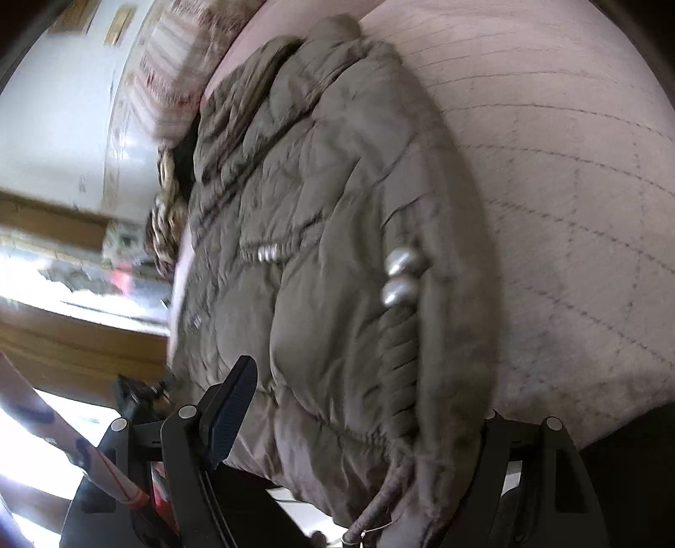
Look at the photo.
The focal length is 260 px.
Which is farther from the spot the photo was taken from, the surface at <181, 134> or the surface at <468, 159>? Format: JSON

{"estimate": "surface at <181, 134>"}

Of the surface at <206, 149> and the surface at <539, 387>, which is a longer way from the camera? Format: JSON

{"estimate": "surface at <206, 149>"}

Next: depth of the surface at <125, 292> minus depth of the surface at <517, 380>. Answer in cm. Format: JSON

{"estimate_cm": 93.7}

depth from camera for the surface at <524, 275>
Answer in cm. Format: JSON

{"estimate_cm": 8.7}

how far is it the surface at <524, 275> to the surface at <539, 387>
Answer in cm. Format: JSON

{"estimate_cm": 4.7}

